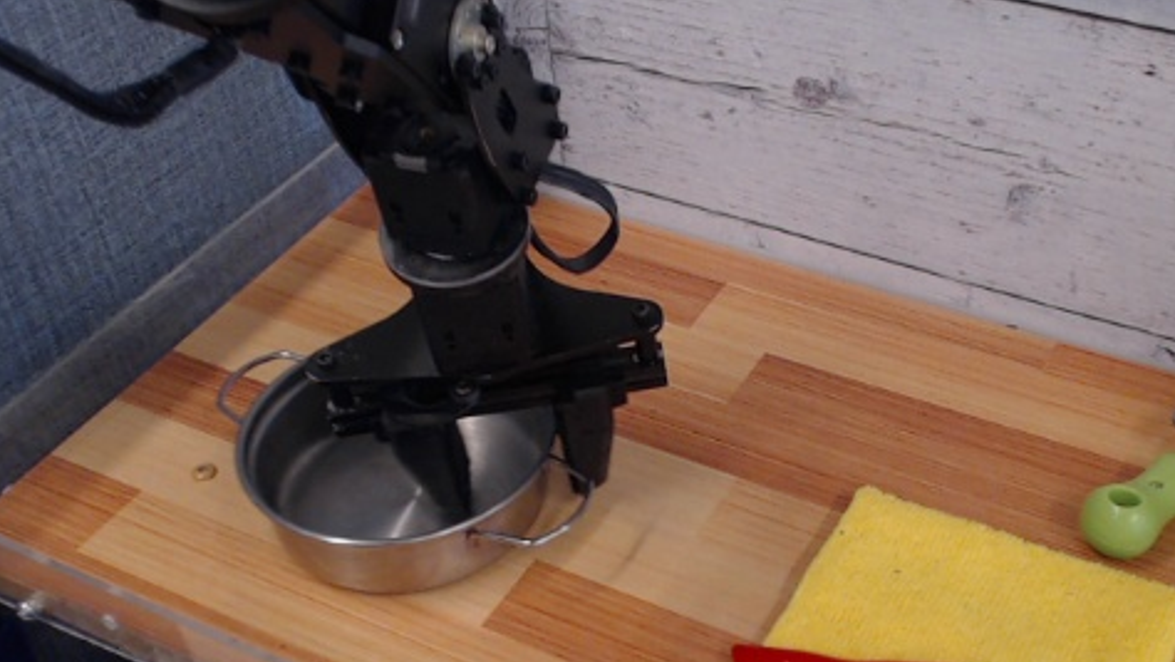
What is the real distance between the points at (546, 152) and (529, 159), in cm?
1.3
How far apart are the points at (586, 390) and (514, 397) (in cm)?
2.4
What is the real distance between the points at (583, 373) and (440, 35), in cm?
13.7
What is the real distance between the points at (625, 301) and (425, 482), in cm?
8.5
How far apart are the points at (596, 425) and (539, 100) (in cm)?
10.7
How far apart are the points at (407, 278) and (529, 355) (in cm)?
4.9
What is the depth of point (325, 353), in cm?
43.4
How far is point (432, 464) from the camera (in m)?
0.454
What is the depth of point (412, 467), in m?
0.454
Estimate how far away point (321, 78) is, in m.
0.352
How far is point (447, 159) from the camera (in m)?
0.362
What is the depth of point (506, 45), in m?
0.351
